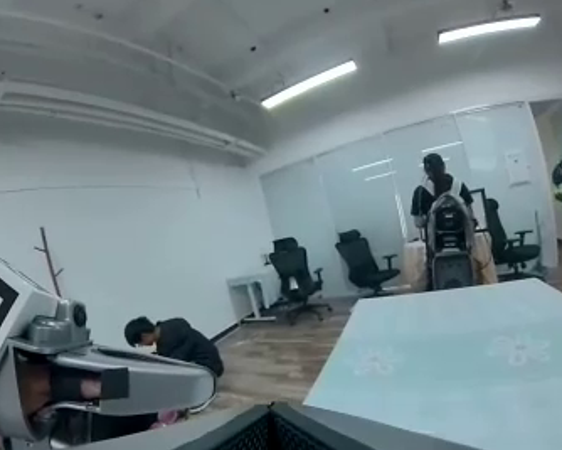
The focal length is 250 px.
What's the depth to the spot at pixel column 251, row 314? Roughly 3.714 m
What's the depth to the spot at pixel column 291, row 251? Roughly 3.064 m
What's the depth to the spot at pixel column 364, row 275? Roughly 3.133 m
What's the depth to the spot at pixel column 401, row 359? Roughly 0.538 m
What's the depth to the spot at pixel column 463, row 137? Roughly 3.231 m
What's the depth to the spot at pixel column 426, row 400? Roughly 0.370 m
